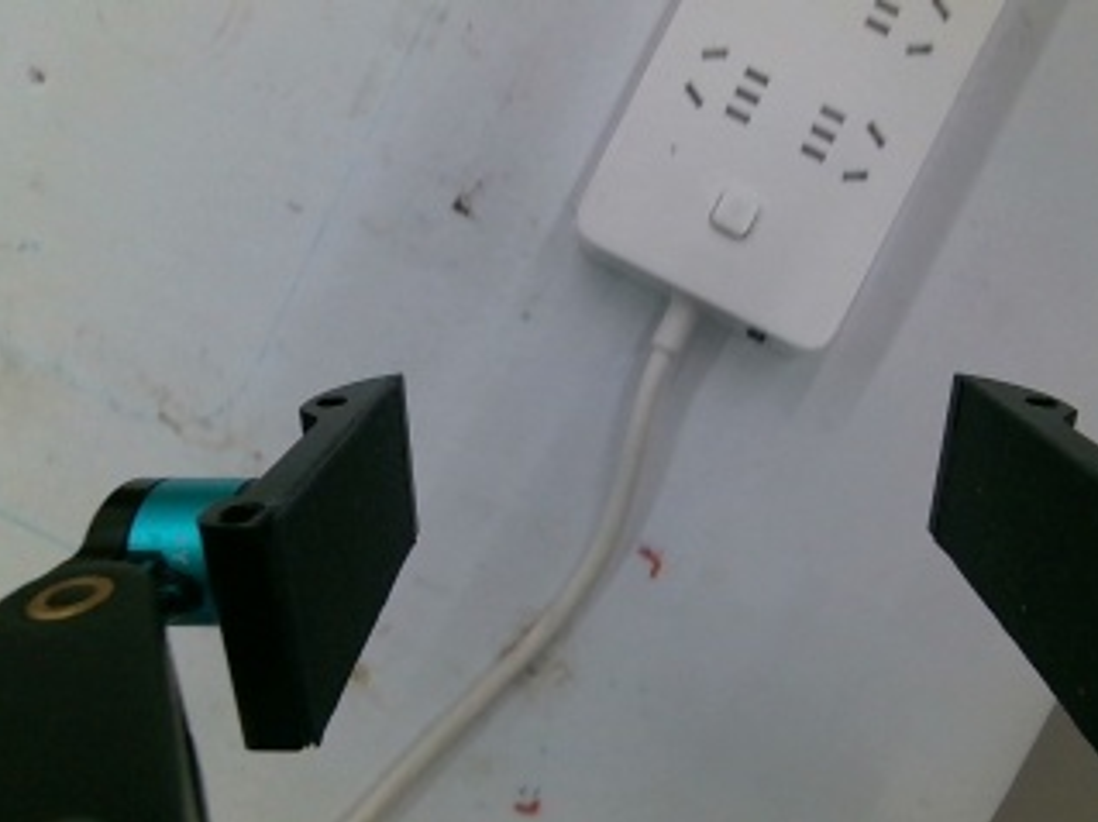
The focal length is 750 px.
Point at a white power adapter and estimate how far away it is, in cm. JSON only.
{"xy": [762, 156], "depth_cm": 22.2}
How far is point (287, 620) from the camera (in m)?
0.070
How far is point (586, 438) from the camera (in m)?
0.254
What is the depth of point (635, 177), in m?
0.222
